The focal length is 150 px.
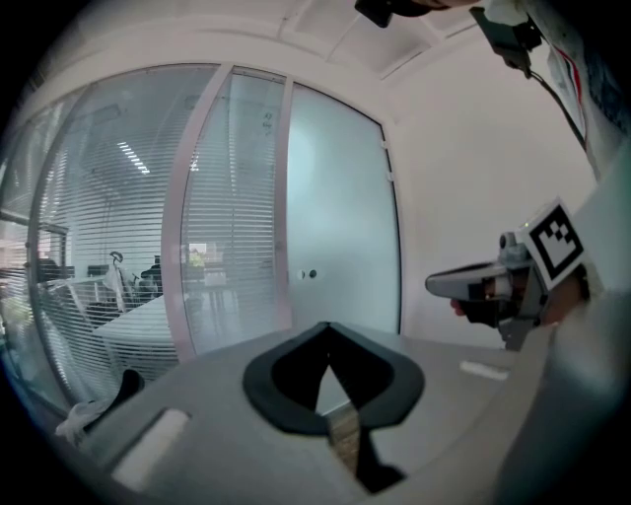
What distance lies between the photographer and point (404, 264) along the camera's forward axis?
1.01 meters

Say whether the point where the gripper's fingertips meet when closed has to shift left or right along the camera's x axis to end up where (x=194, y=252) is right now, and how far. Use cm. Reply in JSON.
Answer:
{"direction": "left", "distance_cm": 46.2}

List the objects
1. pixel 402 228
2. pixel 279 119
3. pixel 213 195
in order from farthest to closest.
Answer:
pixel 402 228
pixel 279 119
pixel 213 195

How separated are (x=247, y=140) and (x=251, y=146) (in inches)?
1.49

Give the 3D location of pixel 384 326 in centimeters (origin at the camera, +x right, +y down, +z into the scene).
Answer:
(44.0, 53.9, 91.8)

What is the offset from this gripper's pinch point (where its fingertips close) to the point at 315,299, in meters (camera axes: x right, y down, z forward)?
(-0.035, 0.183, 0.572)

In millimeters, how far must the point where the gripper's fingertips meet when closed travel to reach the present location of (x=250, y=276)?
519

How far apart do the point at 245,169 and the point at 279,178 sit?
0.492ft

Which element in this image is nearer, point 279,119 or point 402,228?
point 279,119

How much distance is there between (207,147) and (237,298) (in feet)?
2.09

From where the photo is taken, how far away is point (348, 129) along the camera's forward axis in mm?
870

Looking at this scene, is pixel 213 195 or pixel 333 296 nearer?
pixel 213 195

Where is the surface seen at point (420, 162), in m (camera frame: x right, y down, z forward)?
(0.864, -0.759, 1.031)

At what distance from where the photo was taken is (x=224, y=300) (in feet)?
1.59

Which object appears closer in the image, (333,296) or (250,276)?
(250,276)

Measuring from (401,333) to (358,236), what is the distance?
863 millimetres

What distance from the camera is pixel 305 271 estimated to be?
26.34 inches

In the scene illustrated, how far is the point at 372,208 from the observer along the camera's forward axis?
91.1 centimetres

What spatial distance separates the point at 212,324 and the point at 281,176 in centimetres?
67.6

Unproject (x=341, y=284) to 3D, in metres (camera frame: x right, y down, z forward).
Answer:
(0.110, 0.183, 0.761)

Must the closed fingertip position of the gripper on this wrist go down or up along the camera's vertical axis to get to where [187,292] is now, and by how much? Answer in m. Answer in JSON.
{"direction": "down", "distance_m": 0.100}

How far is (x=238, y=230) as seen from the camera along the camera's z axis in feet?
1.73

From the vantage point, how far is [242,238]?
0.53 m

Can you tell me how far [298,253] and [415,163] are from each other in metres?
1.29

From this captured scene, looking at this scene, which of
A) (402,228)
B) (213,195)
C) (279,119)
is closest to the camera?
(213,195)

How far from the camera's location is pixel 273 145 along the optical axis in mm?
599

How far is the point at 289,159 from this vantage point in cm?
65.5
